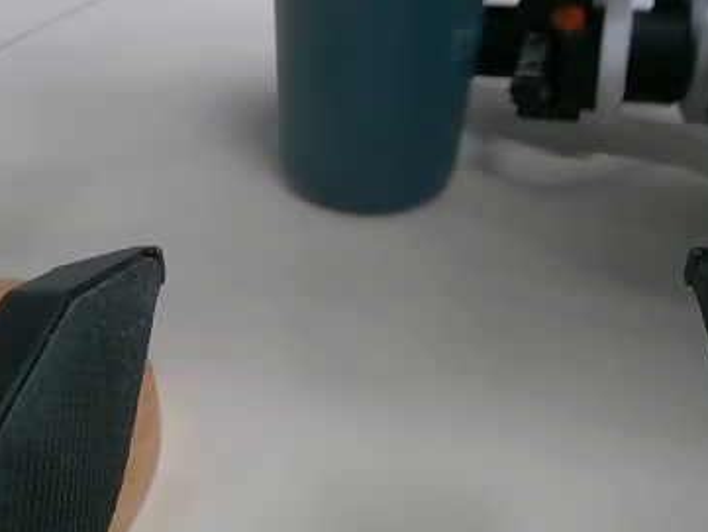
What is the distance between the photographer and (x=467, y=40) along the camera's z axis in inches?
11.53

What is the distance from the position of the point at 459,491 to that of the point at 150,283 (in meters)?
0.136

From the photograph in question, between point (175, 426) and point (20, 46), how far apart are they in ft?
1.014

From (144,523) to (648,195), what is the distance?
24.6cm

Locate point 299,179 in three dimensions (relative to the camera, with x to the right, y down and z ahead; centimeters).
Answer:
(-2.3, -3.6, 32.1)

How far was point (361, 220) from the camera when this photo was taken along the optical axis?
1.012 ft

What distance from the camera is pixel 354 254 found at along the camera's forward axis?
292 mm

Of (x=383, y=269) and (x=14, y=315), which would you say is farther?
(x=383, y=269)

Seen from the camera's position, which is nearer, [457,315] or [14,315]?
[14,315]

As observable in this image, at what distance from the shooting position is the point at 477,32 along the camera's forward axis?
0.981 feet

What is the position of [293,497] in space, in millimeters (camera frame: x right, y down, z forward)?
(-16, 60, 206)

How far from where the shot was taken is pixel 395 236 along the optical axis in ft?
0.990

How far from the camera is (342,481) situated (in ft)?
0.692

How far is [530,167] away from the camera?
34.7cm

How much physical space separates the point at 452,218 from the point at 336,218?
0.047m

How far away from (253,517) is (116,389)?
126 millimetres

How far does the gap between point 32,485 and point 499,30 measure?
0.305 m

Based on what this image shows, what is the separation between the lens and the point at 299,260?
0.287 meters

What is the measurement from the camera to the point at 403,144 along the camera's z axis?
30.1 cm

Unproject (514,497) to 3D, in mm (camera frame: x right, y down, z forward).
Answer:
(43, 61, 208)

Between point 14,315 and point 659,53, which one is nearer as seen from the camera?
point 14,315
